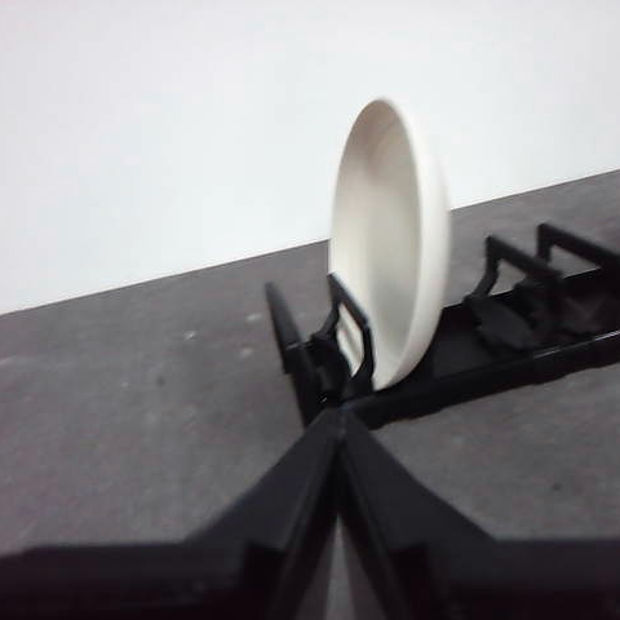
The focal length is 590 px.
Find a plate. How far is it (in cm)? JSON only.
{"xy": [392, 207], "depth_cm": 43.9}
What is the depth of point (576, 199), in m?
0.76
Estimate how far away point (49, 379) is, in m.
0.54
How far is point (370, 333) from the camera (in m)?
0.38
